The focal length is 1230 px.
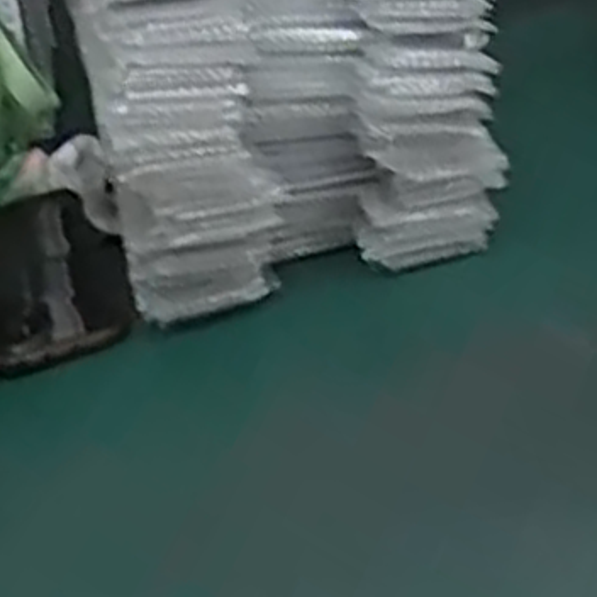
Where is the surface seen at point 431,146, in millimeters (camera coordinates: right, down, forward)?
(73, -83, 668)

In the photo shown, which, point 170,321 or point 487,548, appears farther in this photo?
point 170,321

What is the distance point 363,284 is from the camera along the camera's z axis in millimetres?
717

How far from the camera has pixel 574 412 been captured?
633mm

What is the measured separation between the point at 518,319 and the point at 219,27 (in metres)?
0.231

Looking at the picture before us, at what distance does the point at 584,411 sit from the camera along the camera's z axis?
63.0cm

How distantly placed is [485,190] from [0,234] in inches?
15.44

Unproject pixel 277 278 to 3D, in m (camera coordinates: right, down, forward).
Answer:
(-0.012, -0.012, 0.731)

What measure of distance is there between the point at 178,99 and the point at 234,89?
29 millimetres

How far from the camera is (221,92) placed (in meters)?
0.628

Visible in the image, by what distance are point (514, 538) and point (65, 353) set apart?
0.913ft

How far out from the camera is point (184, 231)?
2.168ft

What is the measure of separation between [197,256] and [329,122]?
4.09 inches

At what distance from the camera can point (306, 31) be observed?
2.203 ft

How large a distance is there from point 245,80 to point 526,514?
0.261 meters

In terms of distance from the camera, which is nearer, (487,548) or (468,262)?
(487,548)

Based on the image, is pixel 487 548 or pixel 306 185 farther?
pixel 306 185

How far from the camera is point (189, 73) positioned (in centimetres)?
62.0

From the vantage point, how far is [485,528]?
1.981ft

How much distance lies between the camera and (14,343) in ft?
3.100

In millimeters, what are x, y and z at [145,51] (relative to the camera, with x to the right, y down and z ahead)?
(-76, -123, 612)
